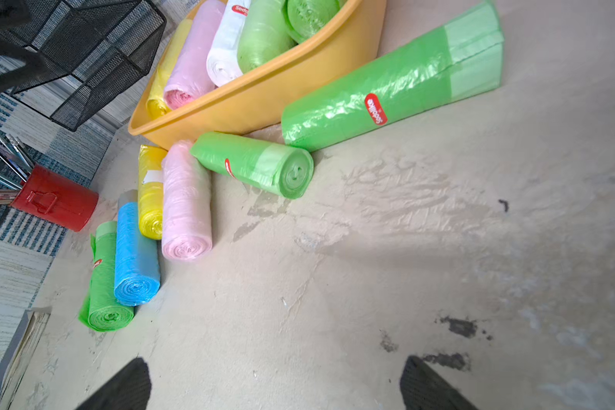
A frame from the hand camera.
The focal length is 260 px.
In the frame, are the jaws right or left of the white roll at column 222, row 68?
right
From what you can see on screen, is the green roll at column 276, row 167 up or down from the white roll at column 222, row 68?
down
